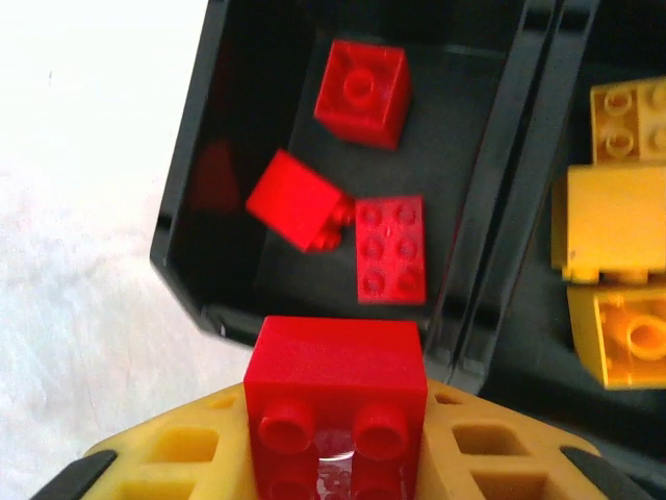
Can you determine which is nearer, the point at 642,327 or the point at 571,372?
the point at 642,327

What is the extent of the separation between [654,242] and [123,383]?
0.959ft

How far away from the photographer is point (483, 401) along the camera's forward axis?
3.05 inches

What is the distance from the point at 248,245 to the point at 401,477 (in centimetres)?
16.0

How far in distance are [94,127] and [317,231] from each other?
0.19 metres

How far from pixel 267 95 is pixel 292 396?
0.533ft

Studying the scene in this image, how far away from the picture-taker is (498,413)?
0.07 m

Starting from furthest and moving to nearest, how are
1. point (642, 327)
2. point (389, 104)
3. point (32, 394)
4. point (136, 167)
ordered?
point (32, 394)
point (136, 167)
point (389, 104)
point (642, 327)

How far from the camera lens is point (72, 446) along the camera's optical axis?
10.95 inches

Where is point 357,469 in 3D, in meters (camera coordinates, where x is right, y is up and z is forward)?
(0.005, -0.040, 0.074)

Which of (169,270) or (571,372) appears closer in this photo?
(169,270)

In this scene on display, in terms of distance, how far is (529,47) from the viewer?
0.12 metres

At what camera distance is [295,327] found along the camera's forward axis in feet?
0.27

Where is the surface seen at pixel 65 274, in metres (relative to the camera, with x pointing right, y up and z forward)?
(-0.181, -0.016, 0.279)

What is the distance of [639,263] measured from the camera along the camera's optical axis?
149 millimetres

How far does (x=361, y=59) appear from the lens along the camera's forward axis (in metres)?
0.18

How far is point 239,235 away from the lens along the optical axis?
0.21 meters
